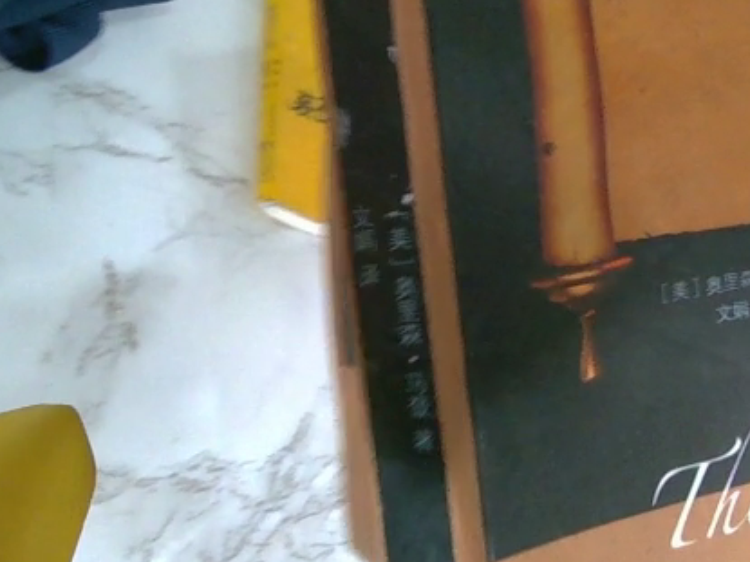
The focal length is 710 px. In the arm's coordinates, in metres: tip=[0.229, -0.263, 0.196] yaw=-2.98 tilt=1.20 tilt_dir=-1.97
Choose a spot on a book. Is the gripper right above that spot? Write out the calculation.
Book: pixel (669, 159)
Spot straight below the gripper: (420, 449)
Gap right in the picture ≈ 0.019 m
Gap up in the picture ≈ 0.043 m
Picture right, in the arm's axes = (cos(yaw), sin(yaw)) = (cos(-2.98), sin(-2.98)) = (-0.987, -0.161)
Picture up, in the arm's axes = (-sin(yaw), cos(yaw)) = (0.161, -0.987)
Move = gap right × picture right + gap up × picture up = 0.019 × (-0.987, -0.161) + 0.043 × (0.161, -0.987) = (-0.012, -0.045) m
Goal = tip + move = (0.229, -0.263) + (-0.012, -0.045) = (0.217, -0.308) m
Distance to move = √((-0.012)² + (-0.045)²) = 0.047 m
Lined up (within 0.02 m)? 0.047 ≥ 0.02, so no
